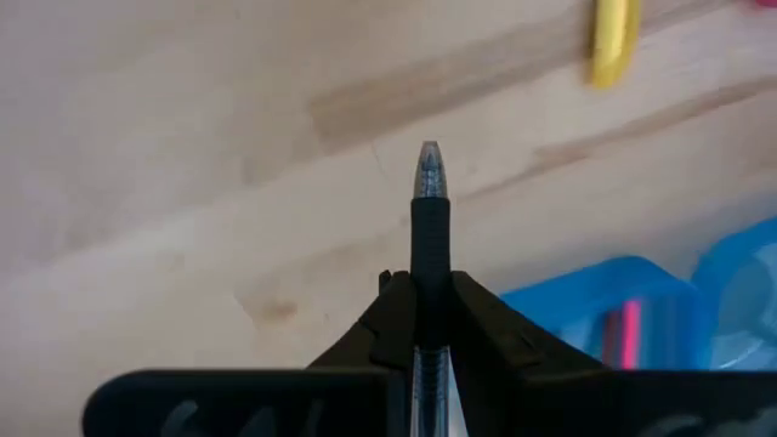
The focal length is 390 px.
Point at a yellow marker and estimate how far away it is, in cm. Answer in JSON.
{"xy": [616, 30], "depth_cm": 15.8}
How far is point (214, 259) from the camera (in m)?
0.19
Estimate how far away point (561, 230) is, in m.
0.21
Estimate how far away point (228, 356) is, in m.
0.22
